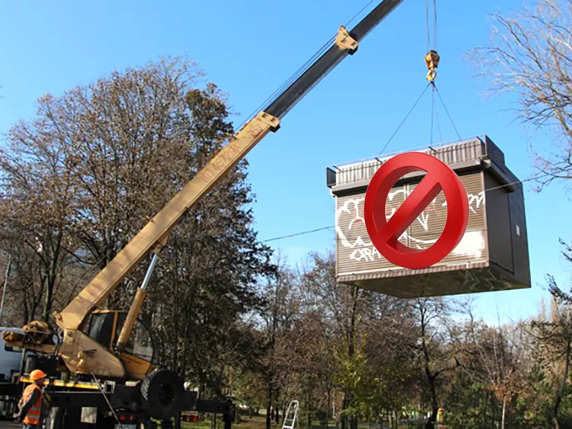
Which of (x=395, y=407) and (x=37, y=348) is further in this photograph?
(x=395, y=407)

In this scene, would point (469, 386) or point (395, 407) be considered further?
point (469, 386)

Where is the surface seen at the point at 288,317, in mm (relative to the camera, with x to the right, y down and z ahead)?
(209, 7340, 40015)

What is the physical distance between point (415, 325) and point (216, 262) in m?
15.0

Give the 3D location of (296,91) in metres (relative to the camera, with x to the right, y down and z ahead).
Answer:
(0.29, -3.52, 16.16)

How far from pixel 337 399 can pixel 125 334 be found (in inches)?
1248

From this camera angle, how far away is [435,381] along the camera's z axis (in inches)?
1552

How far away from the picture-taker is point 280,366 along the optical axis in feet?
107

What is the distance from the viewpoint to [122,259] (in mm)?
14828

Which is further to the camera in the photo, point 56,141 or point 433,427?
point 433,427

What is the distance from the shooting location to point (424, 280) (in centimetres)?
1752

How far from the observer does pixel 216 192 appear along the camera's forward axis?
78.0 feet

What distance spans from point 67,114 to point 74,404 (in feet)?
70.2

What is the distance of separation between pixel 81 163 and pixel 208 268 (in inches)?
374

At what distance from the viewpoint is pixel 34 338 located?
14.2 m

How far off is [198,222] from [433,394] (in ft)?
70.6

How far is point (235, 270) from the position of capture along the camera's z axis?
32111mm

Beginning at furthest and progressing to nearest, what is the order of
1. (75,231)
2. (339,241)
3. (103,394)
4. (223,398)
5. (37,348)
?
(223,398) > (75,231) > (339,241) > (37,348) > (103,394)

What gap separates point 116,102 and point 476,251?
2061 cm

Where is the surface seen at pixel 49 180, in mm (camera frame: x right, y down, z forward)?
(-11768, -1687, 28386)

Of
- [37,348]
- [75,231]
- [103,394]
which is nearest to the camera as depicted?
[103,394]

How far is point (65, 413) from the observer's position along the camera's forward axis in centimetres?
1232

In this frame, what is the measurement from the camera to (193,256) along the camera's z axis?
23906 mm
